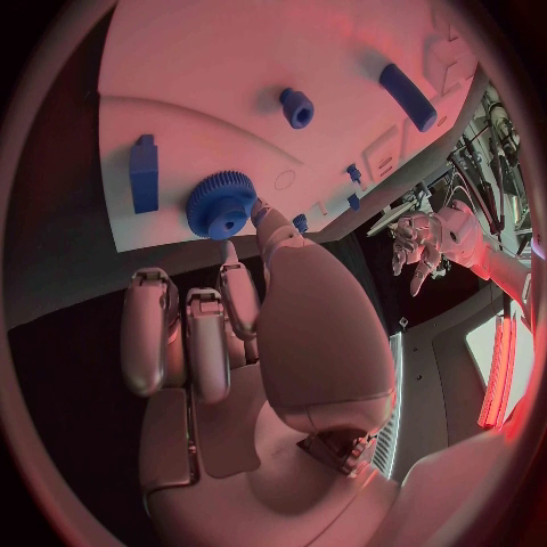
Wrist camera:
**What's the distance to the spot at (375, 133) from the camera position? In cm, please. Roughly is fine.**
Its depth is about 12 centimeters.

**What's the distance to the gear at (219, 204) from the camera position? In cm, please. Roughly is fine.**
Its depth is about 11 centimeters.

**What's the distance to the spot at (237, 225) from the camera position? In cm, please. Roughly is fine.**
Its depth is about 13 centimeters.

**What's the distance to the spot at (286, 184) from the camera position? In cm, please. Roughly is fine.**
Its depth is about 15 centimeters.

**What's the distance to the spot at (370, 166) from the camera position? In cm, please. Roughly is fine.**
Its depth is about 16 centimeters.

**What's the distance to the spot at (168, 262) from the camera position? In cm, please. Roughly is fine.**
Its depth is about 17 centimeters.

